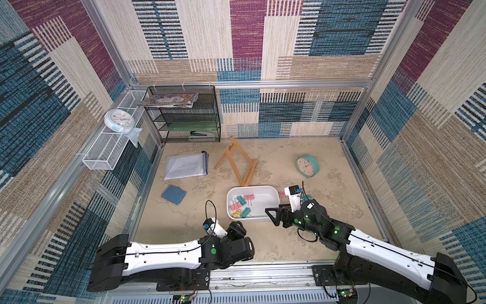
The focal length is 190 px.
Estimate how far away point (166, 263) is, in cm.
44.1
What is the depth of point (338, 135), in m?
1.26
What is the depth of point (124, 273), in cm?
43.0
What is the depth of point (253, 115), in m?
1.13
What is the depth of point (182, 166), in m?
1.09
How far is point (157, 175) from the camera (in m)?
1.06
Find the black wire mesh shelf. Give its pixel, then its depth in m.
(194, 123), 1.150 m
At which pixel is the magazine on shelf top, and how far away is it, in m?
(166, 100), 0.891 m
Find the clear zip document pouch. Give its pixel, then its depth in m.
(196, 164), 1.089 m
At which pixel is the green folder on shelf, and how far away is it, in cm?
(204, 126), 102.5 cm
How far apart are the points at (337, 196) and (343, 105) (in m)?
0.51
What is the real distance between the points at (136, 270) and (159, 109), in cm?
83.7
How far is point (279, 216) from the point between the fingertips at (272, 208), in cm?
10.1
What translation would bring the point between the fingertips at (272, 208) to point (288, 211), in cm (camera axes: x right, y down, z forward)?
4.3, -1.6, -10.2
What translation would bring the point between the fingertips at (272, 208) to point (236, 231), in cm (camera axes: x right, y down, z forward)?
-14.2, 5.8, -9.3
